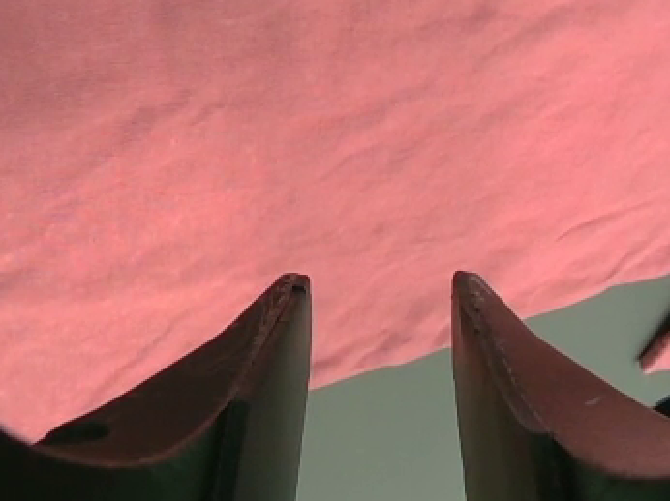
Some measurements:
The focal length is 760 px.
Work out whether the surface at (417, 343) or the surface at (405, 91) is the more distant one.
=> the surface at (417, 343)
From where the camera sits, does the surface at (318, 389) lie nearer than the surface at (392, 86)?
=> no
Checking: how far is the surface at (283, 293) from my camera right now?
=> ~132 mm
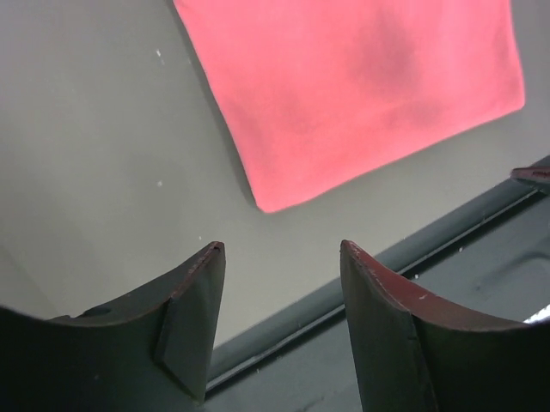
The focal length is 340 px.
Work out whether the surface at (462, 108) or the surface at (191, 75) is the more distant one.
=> the surface at (462, 108)
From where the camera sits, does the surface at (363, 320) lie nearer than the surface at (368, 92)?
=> yes
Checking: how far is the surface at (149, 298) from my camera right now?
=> ~84 mm
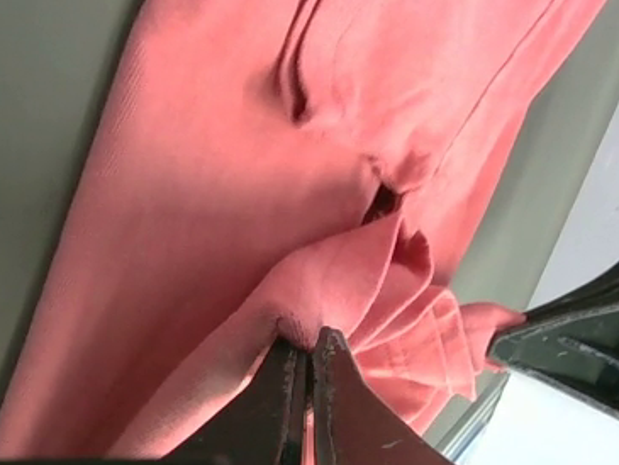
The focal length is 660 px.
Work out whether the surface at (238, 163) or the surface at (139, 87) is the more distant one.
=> the surface at (238, 163)
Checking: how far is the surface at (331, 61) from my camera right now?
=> ~166 mm
